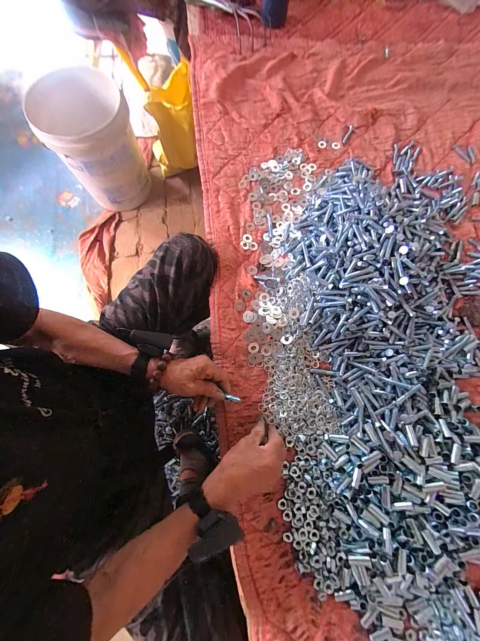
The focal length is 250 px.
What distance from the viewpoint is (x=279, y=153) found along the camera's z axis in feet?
1.964

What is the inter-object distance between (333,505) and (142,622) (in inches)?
13.68

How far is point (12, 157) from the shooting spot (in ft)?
3.198

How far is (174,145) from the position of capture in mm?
920

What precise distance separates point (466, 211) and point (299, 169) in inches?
15.50

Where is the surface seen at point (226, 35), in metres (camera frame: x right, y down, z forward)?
(-0.032, -0.694, 0.612)

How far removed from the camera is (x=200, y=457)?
0.712m

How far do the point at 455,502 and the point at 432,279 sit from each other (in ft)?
1.272

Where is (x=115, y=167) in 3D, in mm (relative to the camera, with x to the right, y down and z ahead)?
(-408, -497, 819)

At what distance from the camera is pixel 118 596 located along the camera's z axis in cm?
31.7

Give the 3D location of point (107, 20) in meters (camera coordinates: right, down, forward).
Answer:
(-0.405, -0.914, 0.768)

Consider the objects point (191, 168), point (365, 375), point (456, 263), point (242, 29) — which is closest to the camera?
point (365, 375)

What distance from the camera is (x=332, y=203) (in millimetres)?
543

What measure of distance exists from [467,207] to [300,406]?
1.953ft

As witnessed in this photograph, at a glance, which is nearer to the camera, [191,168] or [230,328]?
[230,328]

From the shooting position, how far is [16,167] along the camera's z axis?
0.972 m

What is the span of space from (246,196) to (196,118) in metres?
0.233

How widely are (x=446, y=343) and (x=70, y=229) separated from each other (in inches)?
48.24

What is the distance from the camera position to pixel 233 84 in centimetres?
59.0

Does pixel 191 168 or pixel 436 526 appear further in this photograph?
pixel 191 168

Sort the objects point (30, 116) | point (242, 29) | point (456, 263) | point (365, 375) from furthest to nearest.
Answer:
1. point (30, 116)
2. point (242, 29)
3. point (456, 263)
4. point (365, 375)

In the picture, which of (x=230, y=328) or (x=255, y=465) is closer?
(x=255, y=465)

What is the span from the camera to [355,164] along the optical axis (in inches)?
23.28
